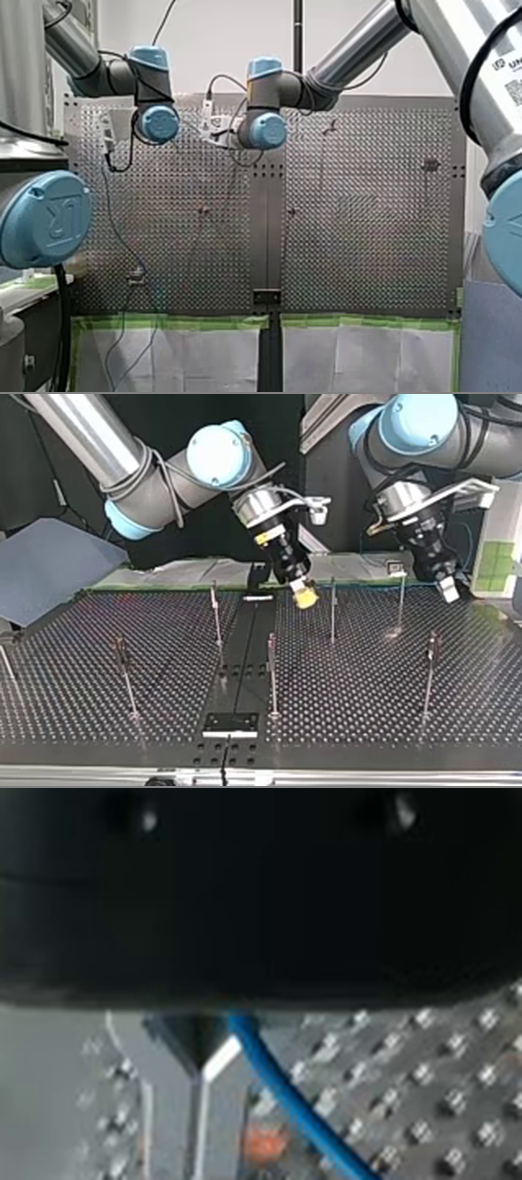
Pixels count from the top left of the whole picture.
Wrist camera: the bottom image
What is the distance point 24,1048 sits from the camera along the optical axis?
416 mm

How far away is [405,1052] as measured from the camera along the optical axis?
395 millimetres

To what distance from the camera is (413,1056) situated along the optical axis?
394 millimetres

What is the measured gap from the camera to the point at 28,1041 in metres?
0.418

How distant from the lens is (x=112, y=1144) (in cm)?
39.6

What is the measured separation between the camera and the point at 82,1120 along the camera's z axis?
0.401m
